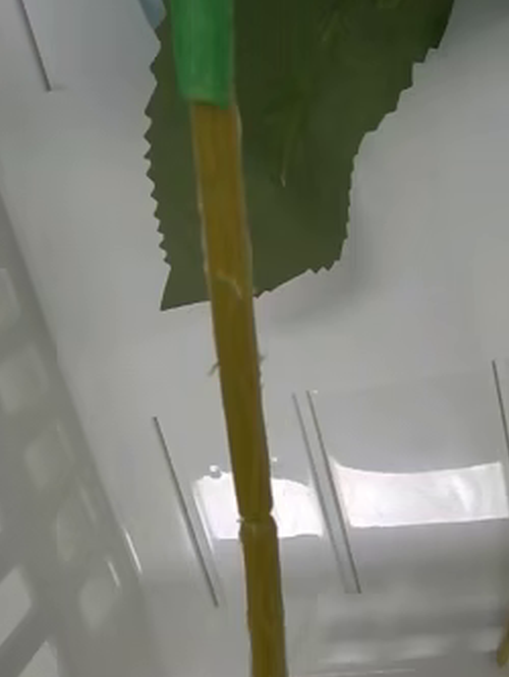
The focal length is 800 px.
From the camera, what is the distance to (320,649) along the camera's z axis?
0.903 feet

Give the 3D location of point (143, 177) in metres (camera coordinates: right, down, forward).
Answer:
(-0.032, -0.047, 0.232)

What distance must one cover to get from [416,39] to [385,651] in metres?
0.20

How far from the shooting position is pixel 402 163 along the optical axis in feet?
0.71

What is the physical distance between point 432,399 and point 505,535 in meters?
0.05

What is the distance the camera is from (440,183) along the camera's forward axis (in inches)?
8.48

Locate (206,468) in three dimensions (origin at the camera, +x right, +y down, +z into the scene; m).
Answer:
(-0.015, 0.042, 0.261)

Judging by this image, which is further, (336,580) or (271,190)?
(336,580)

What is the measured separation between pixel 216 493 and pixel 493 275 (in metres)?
0.11

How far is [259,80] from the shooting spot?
0.520 feet

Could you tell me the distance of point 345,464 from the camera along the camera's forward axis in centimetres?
25.0

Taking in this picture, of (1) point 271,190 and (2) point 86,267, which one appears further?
(2) point 86,267

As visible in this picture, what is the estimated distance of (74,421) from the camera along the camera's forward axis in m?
0.26

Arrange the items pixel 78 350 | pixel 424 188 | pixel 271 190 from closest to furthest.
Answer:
pixel 271 190, pixel 424 188, pixel 78 350

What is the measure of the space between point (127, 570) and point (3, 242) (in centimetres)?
11.8

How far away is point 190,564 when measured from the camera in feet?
0.90

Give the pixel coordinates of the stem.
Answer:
[229, 293]

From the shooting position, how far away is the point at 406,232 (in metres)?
0.22
